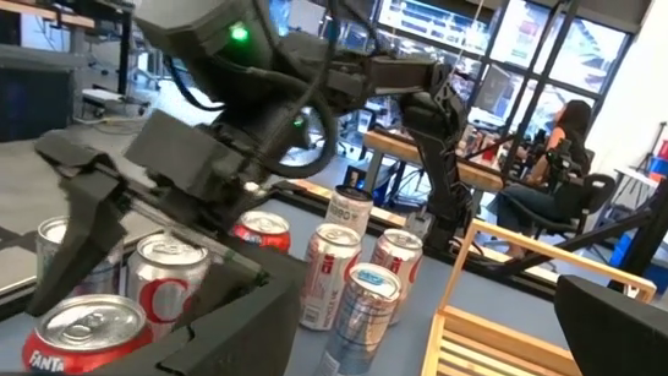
The red can at x=91, y=331 is the target; the vertical direction the silver cola can at x=333, y=246 needs to travel in the image is down.
the red can at x=91, y=331 is the destination; in depth from the camera, the silver cola can at x=333, y=246 goes closer
For the red can at x=91, y=331 to be centred across the width of the image, it must move to the right.
the blue-topped can at x=371, y=292 is the destination; in depth from the camera, the red can at x=91, y=331 goes farther
